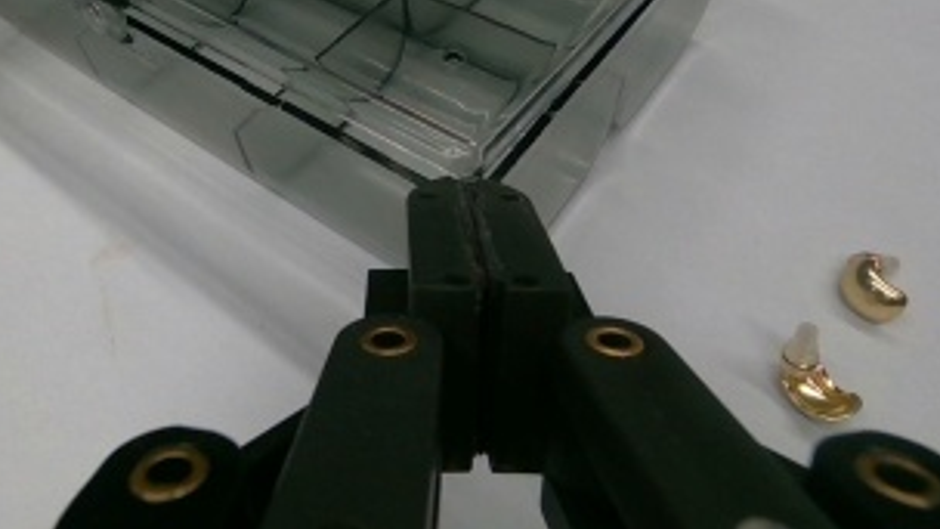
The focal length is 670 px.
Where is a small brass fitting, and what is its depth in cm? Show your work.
Location: (873, 298)
Opposite edges: (864, 256), (880, 322)
Size in the image = sqrt((880 - 864)^2 + (322 - 256)^2) = 68 px
Actual size: about 1.3 cm
Depth = focal length * actual size / size in the image = 670 * 1.3 / 68 = 12.8 cm
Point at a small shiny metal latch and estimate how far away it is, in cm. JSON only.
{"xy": [830, 403], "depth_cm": 12.4}
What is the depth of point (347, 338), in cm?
6.9
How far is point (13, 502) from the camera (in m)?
0.127
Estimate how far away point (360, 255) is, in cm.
15.5
